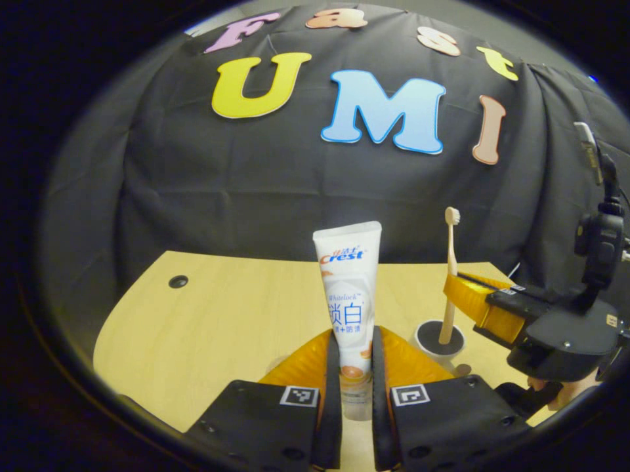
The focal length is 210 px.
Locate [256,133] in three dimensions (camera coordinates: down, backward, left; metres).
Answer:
(-0.395, -0.624, 0.217)

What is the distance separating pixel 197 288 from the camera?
1.584 feet

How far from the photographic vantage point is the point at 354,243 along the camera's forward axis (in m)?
0.101

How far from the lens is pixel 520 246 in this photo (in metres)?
0.703

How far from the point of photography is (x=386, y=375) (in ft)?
0.240

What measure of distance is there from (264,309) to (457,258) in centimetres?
80.1

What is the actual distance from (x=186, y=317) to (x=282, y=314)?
0.227m

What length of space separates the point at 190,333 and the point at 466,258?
1.033m

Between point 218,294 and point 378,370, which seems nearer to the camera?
point 378,370

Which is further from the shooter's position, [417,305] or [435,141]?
[435,141]

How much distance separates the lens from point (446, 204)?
0.669m

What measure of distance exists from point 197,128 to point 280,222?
0.545 meters

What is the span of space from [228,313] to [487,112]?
1.153 m

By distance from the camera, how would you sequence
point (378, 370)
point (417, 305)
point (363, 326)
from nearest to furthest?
1. point (378, 370)
2. point (363, 326)
3. point (417, 305)

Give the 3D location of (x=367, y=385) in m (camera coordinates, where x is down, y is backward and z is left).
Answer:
(0.109, -0.098, -0.028)

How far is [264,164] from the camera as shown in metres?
0.666

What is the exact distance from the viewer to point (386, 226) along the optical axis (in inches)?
28.53

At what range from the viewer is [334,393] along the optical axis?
6.5 centimetres

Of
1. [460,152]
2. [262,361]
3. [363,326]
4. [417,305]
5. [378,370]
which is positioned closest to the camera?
[378,370]

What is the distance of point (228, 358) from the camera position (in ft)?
0.950

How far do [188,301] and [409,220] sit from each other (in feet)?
2.496

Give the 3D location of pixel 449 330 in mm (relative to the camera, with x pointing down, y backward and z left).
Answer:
(143, -208, -170)

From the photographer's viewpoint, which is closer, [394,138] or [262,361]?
[262,361]
